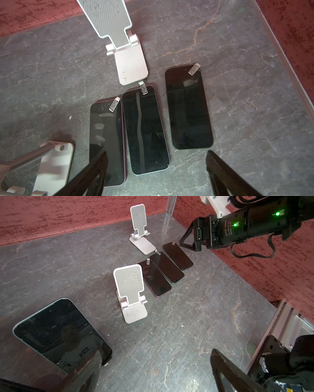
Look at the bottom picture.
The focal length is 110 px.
The gap from the gripper tips to the green-edged phone seen at (59, 333) is around 16.8 cm.
